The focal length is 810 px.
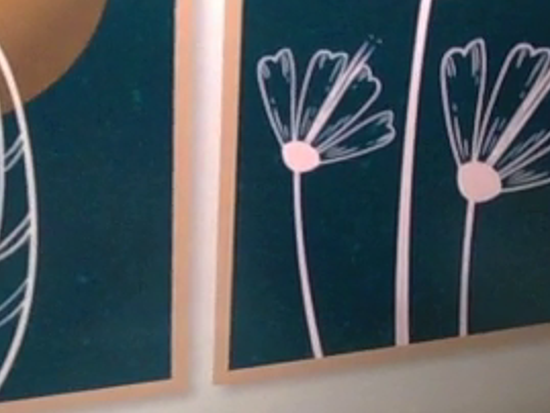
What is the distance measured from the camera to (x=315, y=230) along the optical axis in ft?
1.920

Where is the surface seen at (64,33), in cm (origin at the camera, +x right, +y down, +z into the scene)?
(-12.6, -10.3, 47.2)

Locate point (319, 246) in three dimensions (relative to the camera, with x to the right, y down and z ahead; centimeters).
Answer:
(3.2, 2.8, 59.2)

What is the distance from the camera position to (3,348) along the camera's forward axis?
1.752ft

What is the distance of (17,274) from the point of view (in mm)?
518

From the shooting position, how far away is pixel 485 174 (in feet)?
2.033

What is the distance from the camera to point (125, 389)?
1.900 ft

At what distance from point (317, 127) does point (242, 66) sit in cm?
7.2

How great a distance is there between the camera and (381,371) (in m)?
0.656

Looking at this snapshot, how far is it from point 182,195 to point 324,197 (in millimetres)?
103

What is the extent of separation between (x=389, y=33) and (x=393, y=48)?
0.011m

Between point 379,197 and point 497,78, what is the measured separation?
0.120 meters

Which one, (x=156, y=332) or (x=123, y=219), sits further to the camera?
(x=156, y=332)

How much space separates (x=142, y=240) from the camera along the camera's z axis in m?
0.540

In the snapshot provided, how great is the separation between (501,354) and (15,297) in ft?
1.323

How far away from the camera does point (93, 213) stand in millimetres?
521

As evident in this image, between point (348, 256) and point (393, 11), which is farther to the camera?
point (348, 256)

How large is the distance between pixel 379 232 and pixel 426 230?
4.0cm

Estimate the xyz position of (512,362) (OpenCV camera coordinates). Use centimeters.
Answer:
(19.9, 13.1, 70.2)

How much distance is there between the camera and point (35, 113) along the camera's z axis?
48.4 cm
